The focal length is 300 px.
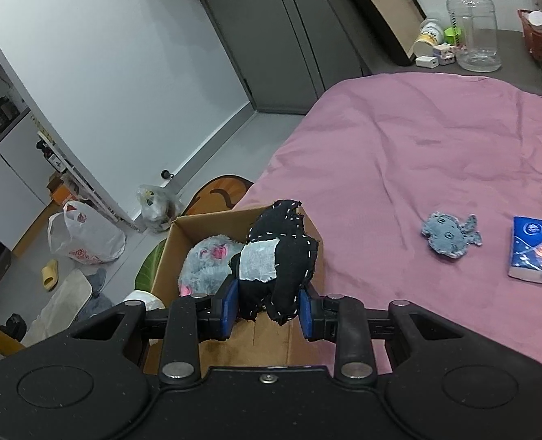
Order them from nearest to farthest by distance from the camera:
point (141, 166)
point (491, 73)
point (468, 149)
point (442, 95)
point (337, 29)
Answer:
point (468, 149), point (442, 95), point (491, 73), point (337, 29), point (141, 166)

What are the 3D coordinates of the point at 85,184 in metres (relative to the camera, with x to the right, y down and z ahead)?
(-0.903, -0.164, 1.280)

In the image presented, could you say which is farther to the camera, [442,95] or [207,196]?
[207,196]

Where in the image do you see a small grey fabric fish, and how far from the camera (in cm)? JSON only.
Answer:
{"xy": [448, 234], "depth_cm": 28.3}

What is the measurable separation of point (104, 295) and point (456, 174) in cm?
126.8

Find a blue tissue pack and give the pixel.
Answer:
(530, 254)

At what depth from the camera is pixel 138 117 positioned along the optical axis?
115.9 cm

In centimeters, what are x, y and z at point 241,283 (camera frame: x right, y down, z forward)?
(-1.3, 2.8, 13.0)

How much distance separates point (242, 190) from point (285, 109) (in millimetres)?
566

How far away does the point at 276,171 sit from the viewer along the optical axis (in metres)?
0.478

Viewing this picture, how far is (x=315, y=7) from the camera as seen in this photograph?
0.946 meters

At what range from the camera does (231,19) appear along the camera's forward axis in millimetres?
1208

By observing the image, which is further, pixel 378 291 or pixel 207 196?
pixel 207 196

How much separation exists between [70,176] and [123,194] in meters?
0.469

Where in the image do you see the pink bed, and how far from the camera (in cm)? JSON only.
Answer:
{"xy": [401, 153], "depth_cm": 39.5}

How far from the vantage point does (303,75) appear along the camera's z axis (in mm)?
1271

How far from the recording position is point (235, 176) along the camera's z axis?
52.26 inches

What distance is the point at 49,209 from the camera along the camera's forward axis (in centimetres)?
186.0

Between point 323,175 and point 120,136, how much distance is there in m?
1.020

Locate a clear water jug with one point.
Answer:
[473,26]

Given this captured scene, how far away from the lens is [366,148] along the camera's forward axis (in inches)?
16.71
